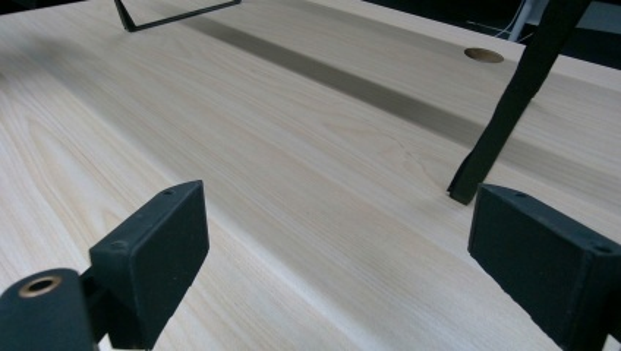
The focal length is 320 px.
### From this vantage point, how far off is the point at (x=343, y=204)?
Close to 21.4 centimeters.

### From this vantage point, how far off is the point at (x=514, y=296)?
Close to 8.0 centimeters.

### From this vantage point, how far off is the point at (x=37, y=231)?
Close to 19.2 centimeters.

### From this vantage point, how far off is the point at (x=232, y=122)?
Close to 28.2 centimeters.

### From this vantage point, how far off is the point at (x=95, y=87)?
Close to 32.6 centimeters.

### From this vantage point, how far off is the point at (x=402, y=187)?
Close to 22.6 centimeters.

